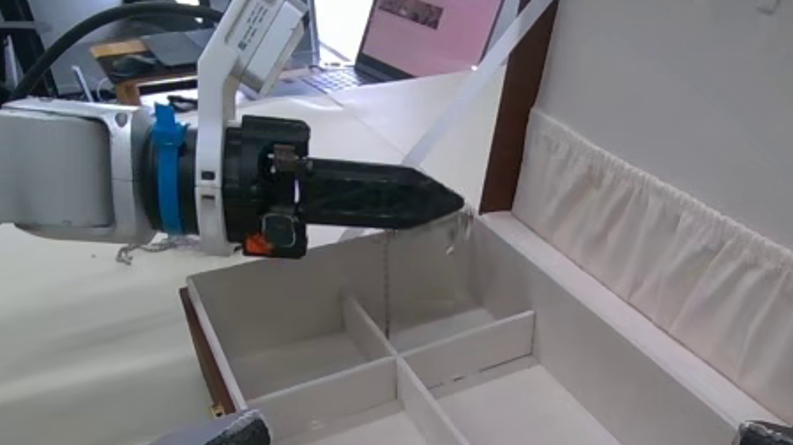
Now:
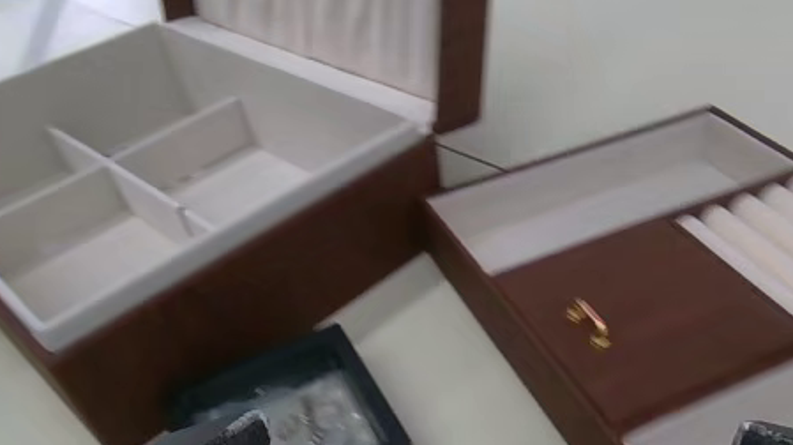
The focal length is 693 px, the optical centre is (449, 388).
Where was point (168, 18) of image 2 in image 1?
[482, 209]
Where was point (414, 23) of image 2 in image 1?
[779, 334]
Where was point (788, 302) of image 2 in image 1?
out of view
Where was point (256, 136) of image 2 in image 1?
[540, 351]
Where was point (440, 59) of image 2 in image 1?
out of view
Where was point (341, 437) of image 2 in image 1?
out of view
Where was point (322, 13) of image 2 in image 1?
[662, 272]
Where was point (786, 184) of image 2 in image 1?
out of view
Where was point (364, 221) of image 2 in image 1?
out of view
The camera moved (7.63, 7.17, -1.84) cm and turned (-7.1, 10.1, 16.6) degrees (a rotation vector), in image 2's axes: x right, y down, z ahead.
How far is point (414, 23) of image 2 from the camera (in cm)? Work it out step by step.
Same point in image 1: (779, 334)
Lens distortion: small
With the camera's turn undone = (779, 334) rotated by (7.1, -10.1, -16.6) degrees = (607, 181)
Disparity in x = 607 - 414 = 193 px
Pixels from centre = 607 - 449 = 158 px
Depth = (focal length × move right - pixels from centre × move ahead) / disparity = (693 × 7.63 - 158 × (-1.84)) / 193 = (5287.59 - (-290.72)) / 193 = 5578.31 / 193 = 28.9 cm
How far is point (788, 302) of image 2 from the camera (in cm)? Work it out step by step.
Same point in image 1: out of view, so can't triangulate
Estimated depth ≈ 23.8 cm
